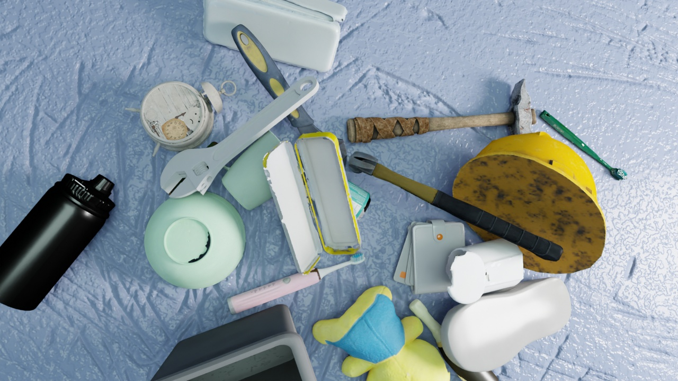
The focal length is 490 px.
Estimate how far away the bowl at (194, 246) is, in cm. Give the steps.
Opposite edges: (143, 240), (245, 240)
True span across the line of sight: about 14.9 cm
Apparent span = 245 - 143 = 102 px
Depth = focal length * true span / apparent span = 490 * 14.9 / 102 = 71.6 cm
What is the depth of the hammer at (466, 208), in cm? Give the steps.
Opposite edges: (349, 157), (561, 256)
True span across the line of sight: about 34.4 cm
Apparent span = sqrt((561 - 349)^2 + (256 - 157)^2) = 234 px
Depth = focal length * true span / apparent span = 490 * 34.4 / 234 = 72.0 cm
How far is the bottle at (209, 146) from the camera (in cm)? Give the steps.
Opposite edges: (216, 141), (168, 194)
True span across the line of sight: about 10.9 cm
Apparent span = sqrt((216 - 168)^2 + (194 - 141)^2) = 72 px
Depth = focal length * true span / apparent span = 490 * 10.9 / 72 = 74.2 cm
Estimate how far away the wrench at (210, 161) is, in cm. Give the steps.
Opposite edges: (171, 198), (307, 76)
True span across the line of sight: about 26.8 cm
Apparent span = sqrt((307 - 171)^2 + (198 - 76)^2) = 183 px
Depth = focal length * true span / apparent span = 490 * 26.8 / 183 = 71.8 cm
